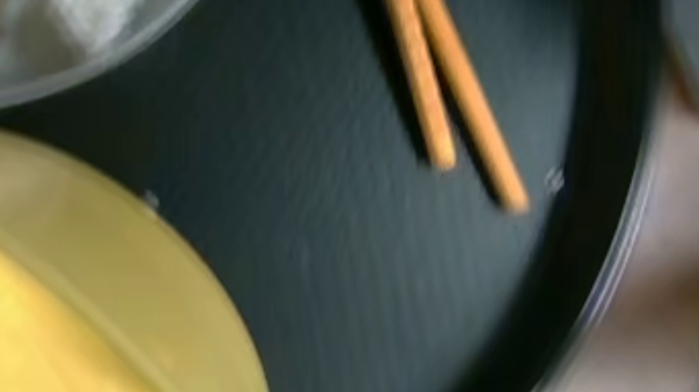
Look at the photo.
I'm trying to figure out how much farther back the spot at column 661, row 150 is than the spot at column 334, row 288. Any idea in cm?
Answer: Approximately 5.7 cm.
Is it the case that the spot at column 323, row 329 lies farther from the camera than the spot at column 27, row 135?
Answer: Yes.
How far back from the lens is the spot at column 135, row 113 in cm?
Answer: Approximately 19.6 cm.
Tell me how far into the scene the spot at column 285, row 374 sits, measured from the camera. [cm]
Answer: Approximately 21.4 cm.
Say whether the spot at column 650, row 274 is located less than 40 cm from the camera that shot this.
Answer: Yes.
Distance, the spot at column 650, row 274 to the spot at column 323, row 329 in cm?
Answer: Approximately 14.1 cm.
